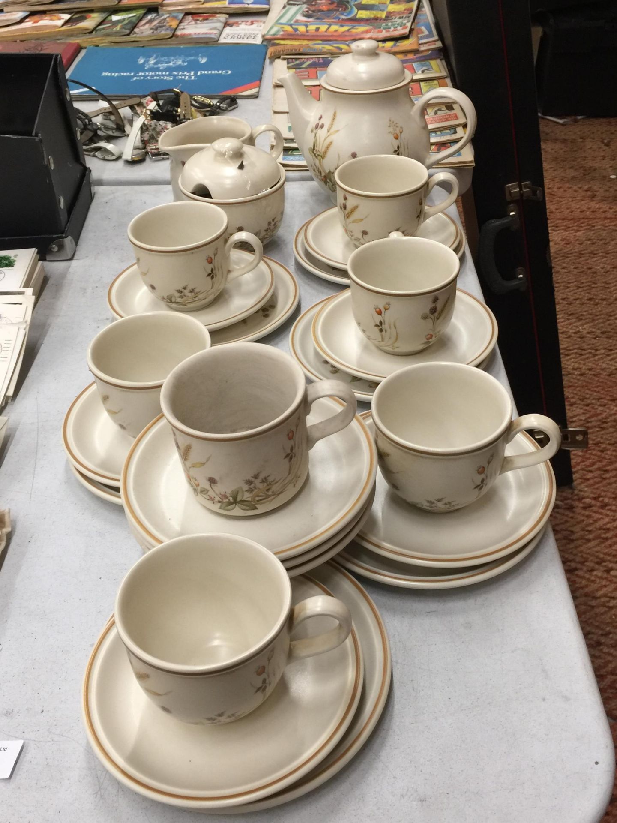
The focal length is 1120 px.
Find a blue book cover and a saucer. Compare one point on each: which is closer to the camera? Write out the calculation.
Blue book cover: at (170, 70), depth ~ 147.9 cm
Saucer: at (226, 746), depth ~ 67.6 cm
Comparison: 67.6 < 147.9
Closer: saucer
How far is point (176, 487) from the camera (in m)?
0.780
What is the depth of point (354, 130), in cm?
105.9
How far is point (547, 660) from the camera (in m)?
0.719
